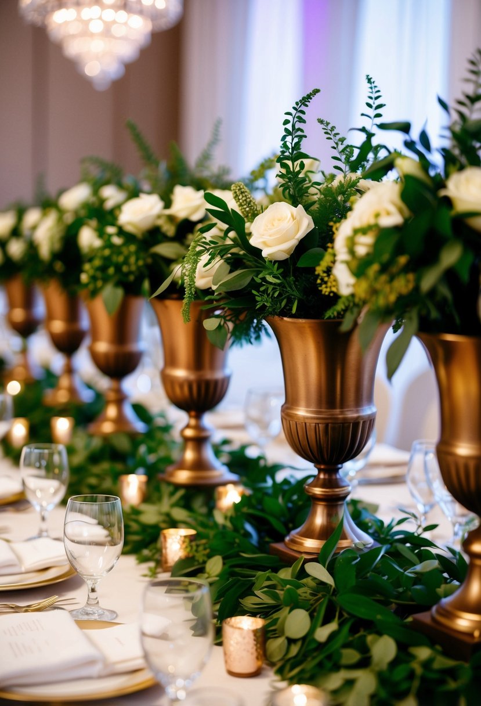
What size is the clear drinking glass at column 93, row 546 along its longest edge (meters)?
0.15 metres
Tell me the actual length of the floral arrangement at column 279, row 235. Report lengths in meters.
0.38 metres
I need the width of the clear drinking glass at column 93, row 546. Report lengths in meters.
0.07 metres
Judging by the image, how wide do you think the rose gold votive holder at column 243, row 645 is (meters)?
0.05 metres
